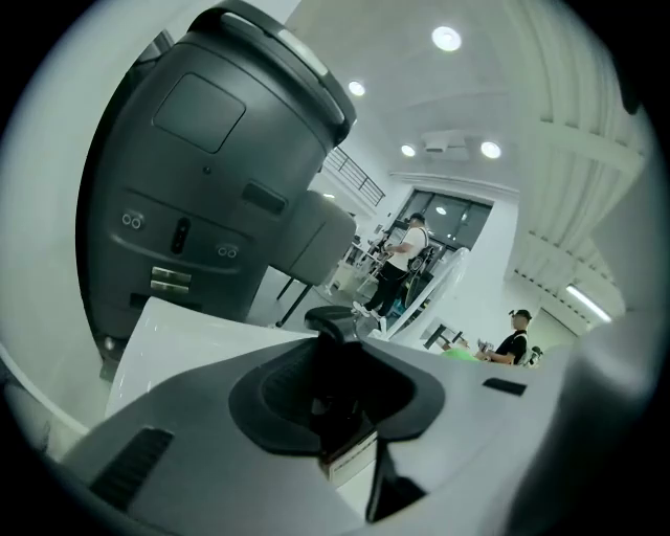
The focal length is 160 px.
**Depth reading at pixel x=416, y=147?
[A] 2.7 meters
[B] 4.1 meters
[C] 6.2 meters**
[B]

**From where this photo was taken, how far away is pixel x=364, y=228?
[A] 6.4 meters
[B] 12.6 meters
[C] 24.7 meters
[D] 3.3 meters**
[A]

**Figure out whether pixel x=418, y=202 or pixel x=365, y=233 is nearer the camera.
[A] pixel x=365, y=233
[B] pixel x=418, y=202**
[B]

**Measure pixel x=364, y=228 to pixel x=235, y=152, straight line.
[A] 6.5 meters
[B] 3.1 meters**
[A]

